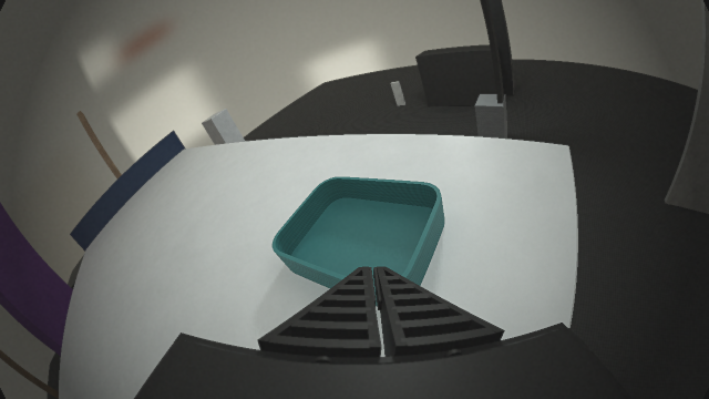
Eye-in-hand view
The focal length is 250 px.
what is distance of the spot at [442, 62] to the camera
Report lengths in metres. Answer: 2.072
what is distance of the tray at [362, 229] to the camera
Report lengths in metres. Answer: 0.245
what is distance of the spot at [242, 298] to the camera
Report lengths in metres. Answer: 0.231
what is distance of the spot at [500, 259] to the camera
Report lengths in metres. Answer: 0.169
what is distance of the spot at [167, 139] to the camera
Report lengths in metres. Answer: 1.181
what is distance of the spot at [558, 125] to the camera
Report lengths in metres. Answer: 1.525
